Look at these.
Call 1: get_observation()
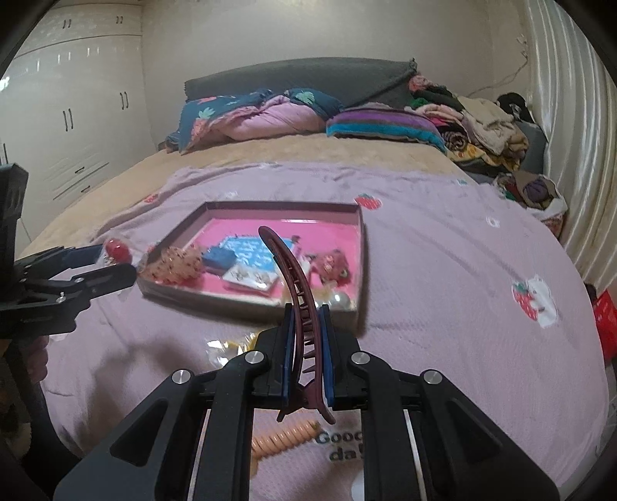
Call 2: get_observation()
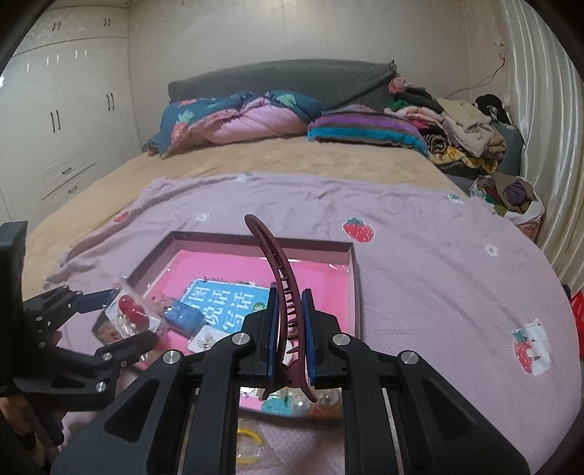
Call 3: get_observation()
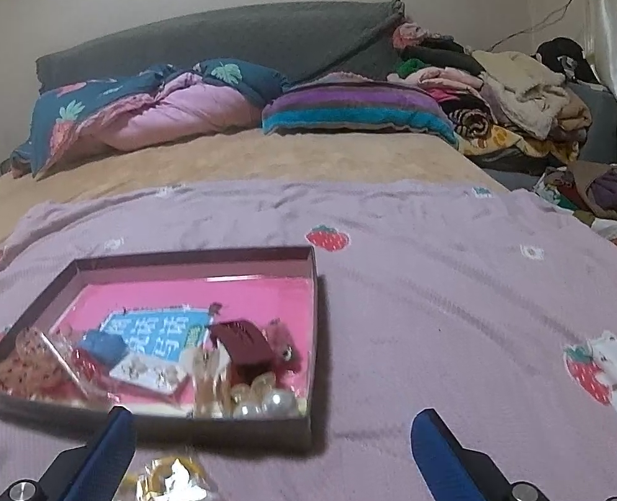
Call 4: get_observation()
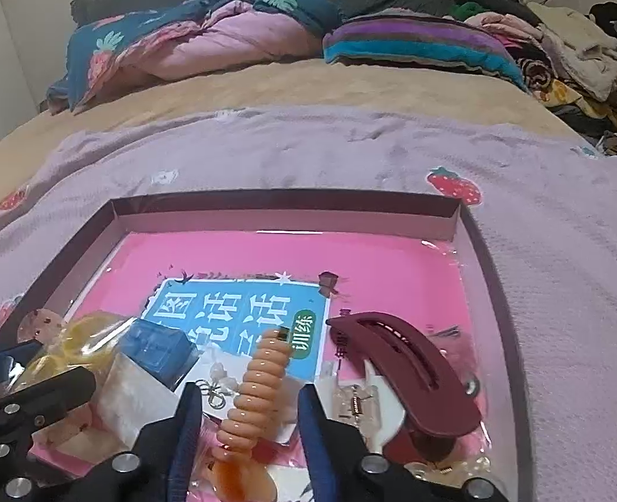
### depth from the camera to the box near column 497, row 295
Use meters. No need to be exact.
0.18 meters.

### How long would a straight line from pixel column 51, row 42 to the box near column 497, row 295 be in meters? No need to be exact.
2.81 meters.

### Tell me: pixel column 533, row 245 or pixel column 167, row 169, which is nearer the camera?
Pixel column 533, row 245.

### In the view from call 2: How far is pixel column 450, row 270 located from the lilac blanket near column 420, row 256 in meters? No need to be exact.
0.06 meters.

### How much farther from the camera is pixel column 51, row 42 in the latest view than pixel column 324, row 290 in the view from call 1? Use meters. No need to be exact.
1.48 meters.

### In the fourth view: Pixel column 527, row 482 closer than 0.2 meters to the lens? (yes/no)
Yes.

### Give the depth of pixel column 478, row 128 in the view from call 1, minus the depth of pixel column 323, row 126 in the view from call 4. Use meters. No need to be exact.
0.64 meters.

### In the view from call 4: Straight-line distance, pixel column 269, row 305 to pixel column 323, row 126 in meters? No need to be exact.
0.32 meters.

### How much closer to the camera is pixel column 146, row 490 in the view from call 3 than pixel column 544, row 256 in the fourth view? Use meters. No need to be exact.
0.06 meters.

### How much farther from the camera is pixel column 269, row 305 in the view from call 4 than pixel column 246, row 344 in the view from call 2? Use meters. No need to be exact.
0.15 meters.

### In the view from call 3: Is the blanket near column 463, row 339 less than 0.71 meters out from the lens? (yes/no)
Yes.

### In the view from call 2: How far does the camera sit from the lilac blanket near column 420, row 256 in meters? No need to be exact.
0.31 meters.

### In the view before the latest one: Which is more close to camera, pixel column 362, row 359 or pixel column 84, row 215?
Pixel column 362, row 359.

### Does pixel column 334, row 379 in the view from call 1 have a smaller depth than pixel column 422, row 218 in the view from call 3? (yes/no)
Yes.

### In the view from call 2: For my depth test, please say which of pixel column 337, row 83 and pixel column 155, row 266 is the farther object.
Pixel column 337, row 83.

